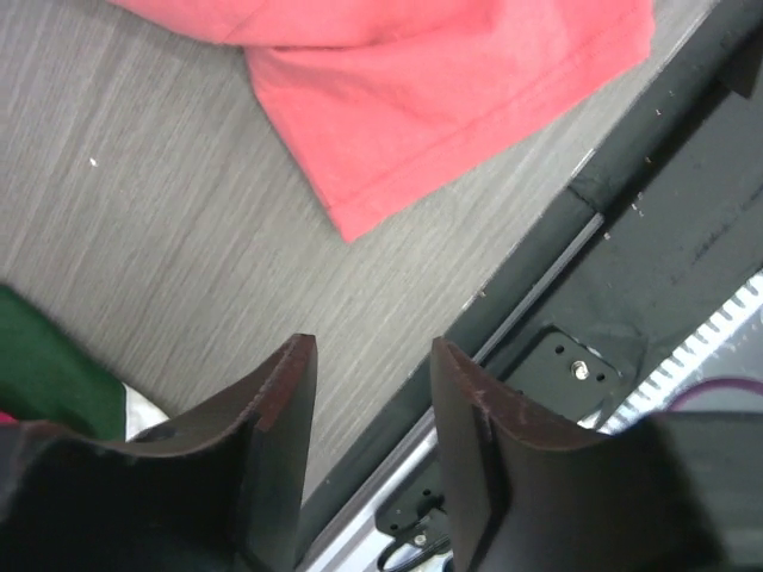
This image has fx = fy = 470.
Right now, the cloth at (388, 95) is 0.142 metres from the gripper tips.
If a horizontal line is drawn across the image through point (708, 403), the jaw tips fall above it.
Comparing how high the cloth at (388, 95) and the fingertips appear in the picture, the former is higher.
